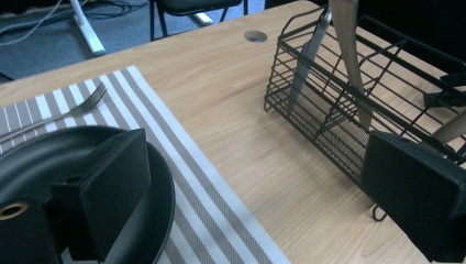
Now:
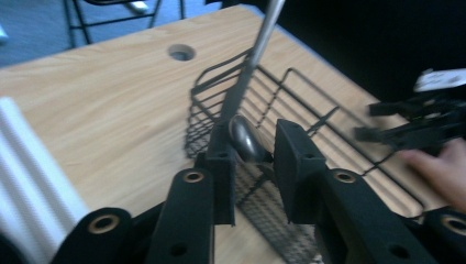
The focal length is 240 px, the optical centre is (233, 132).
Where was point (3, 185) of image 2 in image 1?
[136, 118]
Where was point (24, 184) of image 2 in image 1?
[148, 119]
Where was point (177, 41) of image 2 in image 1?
[251, 28]
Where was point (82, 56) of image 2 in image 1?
[180, 40]
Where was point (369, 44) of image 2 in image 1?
[444, 38]
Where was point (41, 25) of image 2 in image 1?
[129, 41]
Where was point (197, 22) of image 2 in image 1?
[267, 14]
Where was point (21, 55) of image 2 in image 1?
hidden
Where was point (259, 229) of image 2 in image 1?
[331, 167]
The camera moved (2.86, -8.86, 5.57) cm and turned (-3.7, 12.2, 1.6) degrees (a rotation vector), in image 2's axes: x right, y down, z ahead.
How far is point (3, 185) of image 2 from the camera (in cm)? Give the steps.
Same point in image 1: (136, 118)
Lens distortion: small
Without the rotation = (136, 118) rotated by (3.7, -12.2, -1.6) degrees = (68, 103)
Shift in y = 103 - 185 = -82 px
Pixels from centre = 103 - 132 = -29 px
Depth = (focal length * move down - pixels from centre * move ahead) / shift = (240 * (-8.86) - (-29) * 5.57) / (-82) = (-2126.4 - (-161.53)) / (-82) = -1964.87 / (-82) = 24.0 cm
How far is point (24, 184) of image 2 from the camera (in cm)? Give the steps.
Same point in image 1: (148, 119)
Lens distortion: small
Without the rotation = (148, 119) rotated by (3.7, -12.2, -1.6) degrees = (83, 104)
Shift in y = 104 - 184 = -80 px
Pixels from centre = 104 - 132 = -28 px
Depth = (focal length * move down - pixels from centre * move ahead) / shift = (240 * (-8.86) - (-28) * 5.57) / (-80) = (-2126.4 - (-155.96)) / (-80) = -1970.44 / (-80) = 24.6 cm
